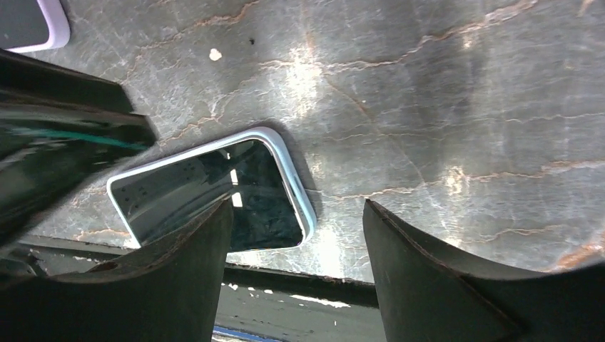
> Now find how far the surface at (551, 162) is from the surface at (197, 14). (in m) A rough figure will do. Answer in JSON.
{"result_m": 0.18}
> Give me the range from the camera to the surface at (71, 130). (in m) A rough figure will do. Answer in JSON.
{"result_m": 0.10}
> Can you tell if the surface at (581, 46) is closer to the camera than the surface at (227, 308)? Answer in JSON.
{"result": true}
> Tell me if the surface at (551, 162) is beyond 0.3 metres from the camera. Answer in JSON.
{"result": false}
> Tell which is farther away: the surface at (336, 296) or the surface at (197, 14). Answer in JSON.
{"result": "surface at (336, 296)"}
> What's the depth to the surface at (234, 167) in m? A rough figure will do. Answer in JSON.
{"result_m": 0.19}
